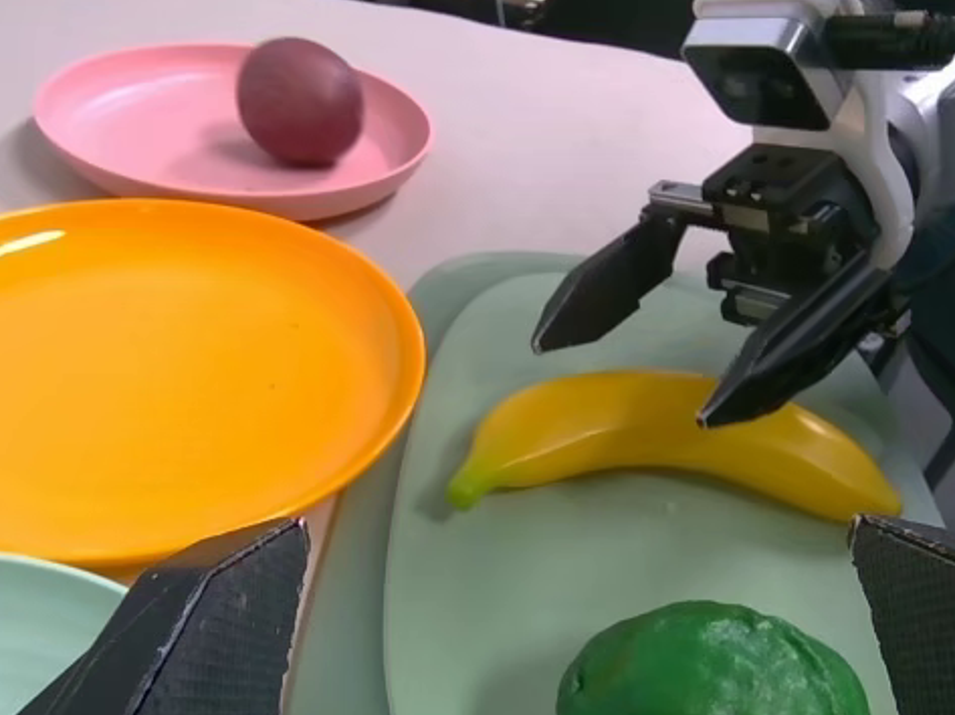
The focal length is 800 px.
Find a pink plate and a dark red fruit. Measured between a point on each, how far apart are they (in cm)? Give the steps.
Pink plate: at (142, 118), depth ≈ 42.3 cm
Dark red fruit: at (299, 95), depth ≈ 38.9 cm
Gap in the image plane ≈ 9.4 cm
Depth gap = 42.3 − 38.9 = 3.4 cm
Total distance = √(gap in the image plane² + depth gap²) = √(9.4² + 3.4²) = 10.0 cm
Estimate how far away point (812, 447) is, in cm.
27.0
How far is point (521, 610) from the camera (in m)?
0.233
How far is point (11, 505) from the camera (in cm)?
22.7
